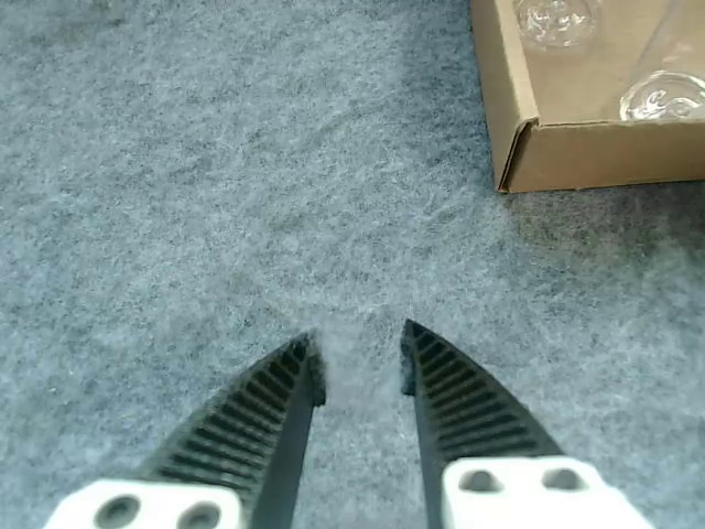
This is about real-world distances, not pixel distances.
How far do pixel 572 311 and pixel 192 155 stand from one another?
0.494 ft

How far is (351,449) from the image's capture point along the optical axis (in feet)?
0.497

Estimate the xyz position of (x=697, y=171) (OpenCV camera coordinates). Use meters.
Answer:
(0.115, -0.030, 0.165)

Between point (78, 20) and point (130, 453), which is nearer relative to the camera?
point (130, 453)

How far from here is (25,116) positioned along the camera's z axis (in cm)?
21.5

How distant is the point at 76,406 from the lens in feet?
0.542

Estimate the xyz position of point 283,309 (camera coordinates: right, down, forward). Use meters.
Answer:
(-0.023, 0.016, 0.170)

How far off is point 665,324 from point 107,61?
242 millimetres

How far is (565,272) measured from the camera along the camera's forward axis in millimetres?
165

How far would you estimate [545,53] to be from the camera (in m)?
0.198

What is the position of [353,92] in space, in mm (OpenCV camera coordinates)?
(1, -69, 202)

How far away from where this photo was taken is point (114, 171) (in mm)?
199

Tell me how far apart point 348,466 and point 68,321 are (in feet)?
0.362

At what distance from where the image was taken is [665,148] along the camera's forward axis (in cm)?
14.9

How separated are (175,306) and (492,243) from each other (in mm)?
113

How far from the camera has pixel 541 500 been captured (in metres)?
0.070

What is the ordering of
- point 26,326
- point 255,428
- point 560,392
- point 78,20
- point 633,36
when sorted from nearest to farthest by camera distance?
point 255,428 < point 560,392 < point 26,326 < point 633,36 < point 78,20

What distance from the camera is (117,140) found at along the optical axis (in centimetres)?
20.5

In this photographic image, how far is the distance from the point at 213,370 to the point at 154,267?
4.6cm

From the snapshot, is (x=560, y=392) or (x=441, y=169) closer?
(x=560, y=392)

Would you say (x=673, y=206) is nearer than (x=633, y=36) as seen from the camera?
Yes

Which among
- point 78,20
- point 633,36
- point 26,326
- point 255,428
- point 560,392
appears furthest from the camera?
point 78,20

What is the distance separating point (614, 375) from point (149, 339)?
0.151 metres
